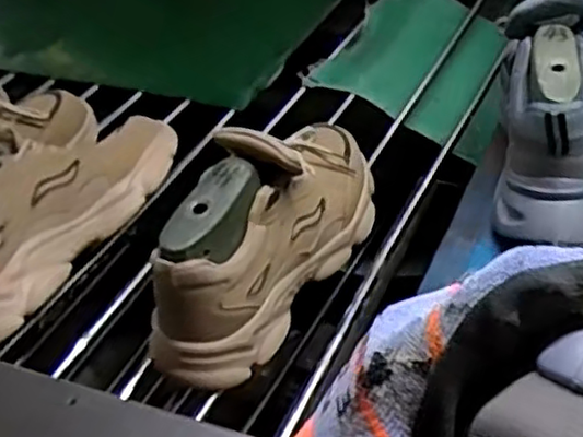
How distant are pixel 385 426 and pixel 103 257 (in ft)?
2.176

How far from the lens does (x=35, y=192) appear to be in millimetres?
747

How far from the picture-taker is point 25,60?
1.142 metres

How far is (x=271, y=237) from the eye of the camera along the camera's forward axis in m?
0.624

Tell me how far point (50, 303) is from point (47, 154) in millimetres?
140

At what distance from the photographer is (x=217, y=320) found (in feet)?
1.974

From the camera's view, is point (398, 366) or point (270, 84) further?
point (270, 84)

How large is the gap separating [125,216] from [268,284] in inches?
8.78

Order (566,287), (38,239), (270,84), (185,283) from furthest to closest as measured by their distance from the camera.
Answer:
1. (270,84)
2. (38,239)
3. (185,283)
4. (566,287)

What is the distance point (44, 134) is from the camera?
82.8 centimetres

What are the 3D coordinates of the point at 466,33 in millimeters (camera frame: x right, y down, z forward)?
(239, -253, 1003)

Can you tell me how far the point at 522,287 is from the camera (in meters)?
0.175

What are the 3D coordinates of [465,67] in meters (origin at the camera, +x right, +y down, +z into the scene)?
(0.229, -0.199, 0.968)

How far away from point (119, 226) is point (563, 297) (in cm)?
66.6

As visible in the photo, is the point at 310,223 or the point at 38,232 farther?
the point at 38,232

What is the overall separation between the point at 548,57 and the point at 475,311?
465 mm

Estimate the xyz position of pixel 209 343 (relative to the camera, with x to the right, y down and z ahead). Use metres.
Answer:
(-0.060, 0.097, 0.610)

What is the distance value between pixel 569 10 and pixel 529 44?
0.142 ft

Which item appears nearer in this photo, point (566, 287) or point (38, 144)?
point (566, 287)

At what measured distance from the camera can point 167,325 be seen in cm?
59.6

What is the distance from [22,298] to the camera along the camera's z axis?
703mm

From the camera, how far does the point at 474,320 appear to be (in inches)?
7.17

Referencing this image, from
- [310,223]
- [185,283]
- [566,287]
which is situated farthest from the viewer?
[310,223]
